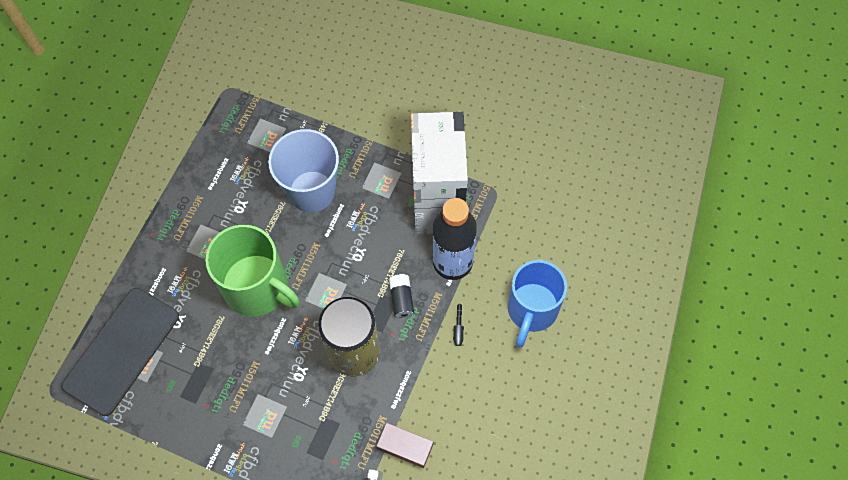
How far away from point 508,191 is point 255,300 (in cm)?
37.1

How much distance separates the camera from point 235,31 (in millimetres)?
1438

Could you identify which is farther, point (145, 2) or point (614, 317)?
point (145, 2)

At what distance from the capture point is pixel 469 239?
1.18 meters

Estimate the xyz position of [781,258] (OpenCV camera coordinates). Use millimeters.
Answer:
(753, 39, 2075)

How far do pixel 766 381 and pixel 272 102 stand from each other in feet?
3.85

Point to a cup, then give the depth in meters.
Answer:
[305,168], 1.336 meters

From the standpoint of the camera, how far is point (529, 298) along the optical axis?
4.177ft

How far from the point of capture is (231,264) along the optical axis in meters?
1.29

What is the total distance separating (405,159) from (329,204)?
0.402ft

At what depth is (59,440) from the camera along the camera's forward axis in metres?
1.21

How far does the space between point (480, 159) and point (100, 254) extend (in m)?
0.53

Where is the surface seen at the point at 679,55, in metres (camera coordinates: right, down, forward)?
(0.588, -0.425, 2.267)

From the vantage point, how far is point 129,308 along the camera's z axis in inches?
49.92

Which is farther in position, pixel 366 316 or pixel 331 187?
pixel 331 187

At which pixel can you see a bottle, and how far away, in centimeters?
(454, 240), 117.3 centimeters

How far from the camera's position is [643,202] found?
4.357 feet

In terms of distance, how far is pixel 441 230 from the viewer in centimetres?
117.2

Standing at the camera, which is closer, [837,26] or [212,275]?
[212,275]
